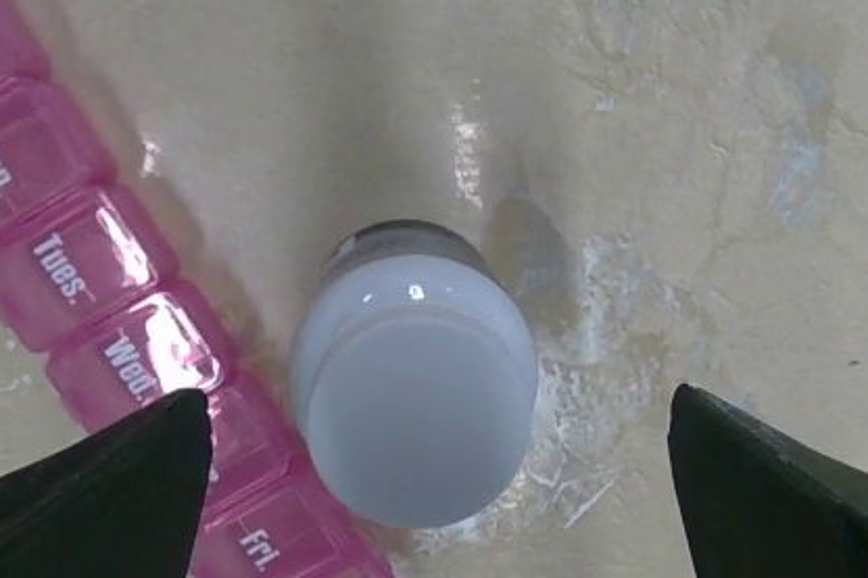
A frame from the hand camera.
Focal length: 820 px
- the pink organiser @ [5, 167] ahead of fingertips along the gripper's axis: 6 cm
- distance from camera to the small white-capped bottle @ [414, 355]: 14 cm
- the pink organiser @ [5, 167] horizontal offset from tool tip: left by 10 cm
